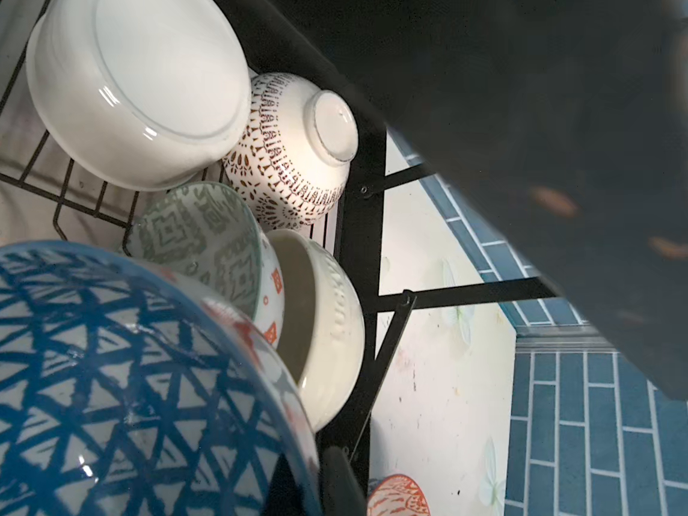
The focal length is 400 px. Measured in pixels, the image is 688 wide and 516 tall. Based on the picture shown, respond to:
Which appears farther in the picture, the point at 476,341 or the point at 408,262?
the point at 476,341

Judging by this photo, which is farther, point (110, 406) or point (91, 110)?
point (91, 110)

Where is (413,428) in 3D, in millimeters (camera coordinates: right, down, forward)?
(73, 172, 458)

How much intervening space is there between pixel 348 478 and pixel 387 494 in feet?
0.95

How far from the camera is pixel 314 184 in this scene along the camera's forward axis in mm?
271

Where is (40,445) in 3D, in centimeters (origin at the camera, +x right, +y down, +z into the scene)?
(-9.5, 5.5, 12.0)

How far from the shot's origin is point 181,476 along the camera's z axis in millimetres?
133

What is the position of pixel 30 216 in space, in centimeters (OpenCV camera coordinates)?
(-16.4, -2.0, 19.8)

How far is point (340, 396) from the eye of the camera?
205 mm

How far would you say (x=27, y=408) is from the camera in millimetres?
117

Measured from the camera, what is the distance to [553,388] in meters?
0.74

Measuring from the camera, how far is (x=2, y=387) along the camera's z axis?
4.35 inches

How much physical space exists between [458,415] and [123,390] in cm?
48.9

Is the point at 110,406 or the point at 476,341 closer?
the point at 110,406

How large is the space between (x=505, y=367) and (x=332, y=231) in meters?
0.47

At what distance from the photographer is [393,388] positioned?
441 millimetres

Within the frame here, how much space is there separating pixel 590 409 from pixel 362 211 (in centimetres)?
57.6

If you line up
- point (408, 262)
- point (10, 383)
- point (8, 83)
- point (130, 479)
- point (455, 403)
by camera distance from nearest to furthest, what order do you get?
point (10, 383) → point (130, 479) → point (8, 83) → point (408, 262) → point (455, 403)

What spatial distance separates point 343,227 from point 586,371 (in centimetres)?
59.8

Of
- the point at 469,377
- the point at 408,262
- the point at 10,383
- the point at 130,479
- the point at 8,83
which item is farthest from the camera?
the point at 469,377

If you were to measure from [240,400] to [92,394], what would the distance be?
1.97 inches

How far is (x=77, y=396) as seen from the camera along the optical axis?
0.411 ft

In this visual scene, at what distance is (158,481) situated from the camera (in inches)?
5.23
